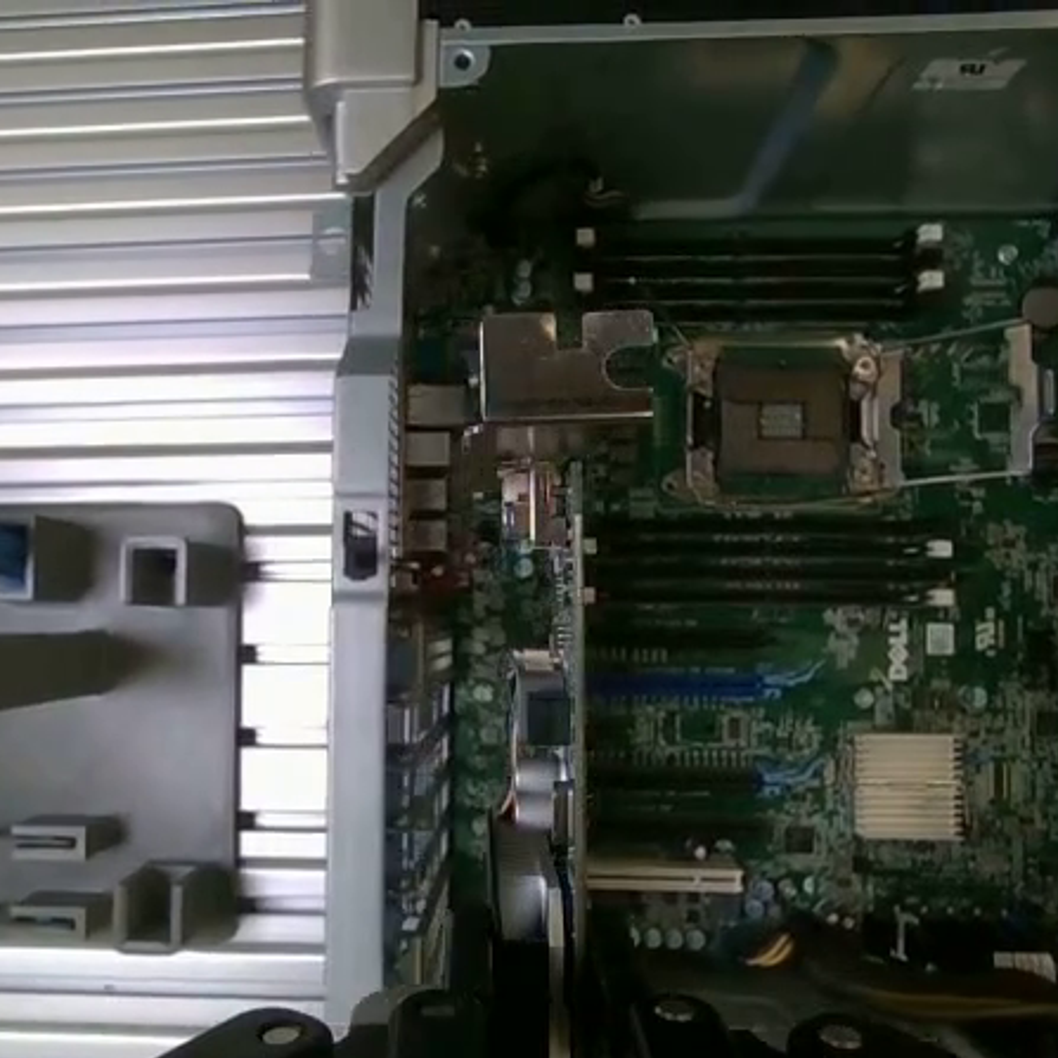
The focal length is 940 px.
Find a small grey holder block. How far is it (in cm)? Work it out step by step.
Location: (166, 905)
Edges: (114, 907), (233, 907)
Size in pixels = 233 - 114 = 119 px
Physical size ~ 5.4 cm
Depth = focal length * physical size / size in pixels = 940 * 5.4 / 119 = 42.7 cm
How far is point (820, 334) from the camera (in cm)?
40.9
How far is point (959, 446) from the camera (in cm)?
40.3
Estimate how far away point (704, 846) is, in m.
0.402
